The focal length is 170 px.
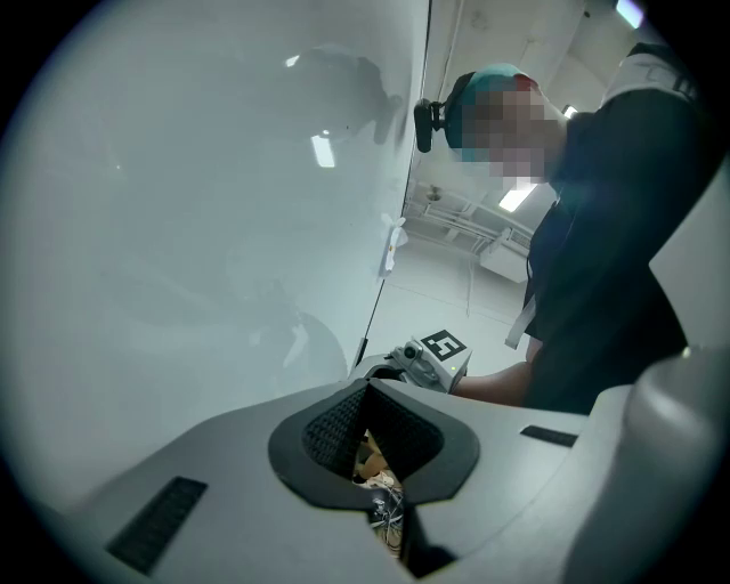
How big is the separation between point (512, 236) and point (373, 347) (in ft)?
7.81

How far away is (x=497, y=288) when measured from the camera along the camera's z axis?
250.7cm

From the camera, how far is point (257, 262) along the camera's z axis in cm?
7.6

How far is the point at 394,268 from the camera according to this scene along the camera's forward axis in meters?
2.58

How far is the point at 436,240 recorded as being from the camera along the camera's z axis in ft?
9.02

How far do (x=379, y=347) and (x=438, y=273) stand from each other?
1.47 meters

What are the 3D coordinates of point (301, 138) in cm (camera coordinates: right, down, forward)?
(-3.2, -7.8, 6.7)

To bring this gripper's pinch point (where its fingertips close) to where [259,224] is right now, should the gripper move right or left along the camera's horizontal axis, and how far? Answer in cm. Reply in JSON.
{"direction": "left", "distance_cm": 5.7}

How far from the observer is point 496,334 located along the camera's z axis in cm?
222.9

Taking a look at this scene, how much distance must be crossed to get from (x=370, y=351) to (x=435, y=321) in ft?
3.28

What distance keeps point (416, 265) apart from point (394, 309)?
2.725ft

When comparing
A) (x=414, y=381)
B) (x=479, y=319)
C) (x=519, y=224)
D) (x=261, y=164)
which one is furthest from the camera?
(x=479, y=319)

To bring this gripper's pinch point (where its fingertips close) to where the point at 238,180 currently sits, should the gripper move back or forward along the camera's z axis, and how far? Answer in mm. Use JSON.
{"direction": "back", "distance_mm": 61}

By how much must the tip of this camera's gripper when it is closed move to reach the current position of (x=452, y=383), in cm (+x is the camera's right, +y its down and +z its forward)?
(11.3, 7.6, 10.0)

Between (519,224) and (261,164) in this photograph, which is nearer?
(261,164)

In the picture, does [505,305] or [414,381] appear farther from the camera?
[505,305]

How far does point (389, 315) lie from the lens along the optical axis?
7.580 ft

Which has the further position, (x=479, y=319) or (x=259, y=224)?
(x=479, y=319)

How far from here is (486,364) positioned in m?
2.07

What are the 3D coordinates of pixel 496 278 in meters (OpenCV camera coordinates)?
(2.275, -0.231, 2.567)

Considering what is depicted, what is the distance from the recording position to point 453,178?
5.747 feet

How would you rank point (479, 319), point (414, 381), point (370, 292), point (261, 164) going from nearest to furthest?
point (261, 164) < point (414, 381) < point (370, 292) < point (479, 319)

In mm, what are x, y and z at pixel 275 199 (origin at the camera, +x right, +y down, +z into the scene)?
(-44, -45, 72)

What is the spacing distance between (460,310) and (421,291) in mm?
660

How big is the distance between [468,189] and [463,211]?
0.33m

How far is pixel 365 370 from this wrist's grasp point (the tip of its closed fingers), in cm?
13.5

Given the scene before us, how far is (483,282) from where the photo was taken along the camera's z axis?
2.54m
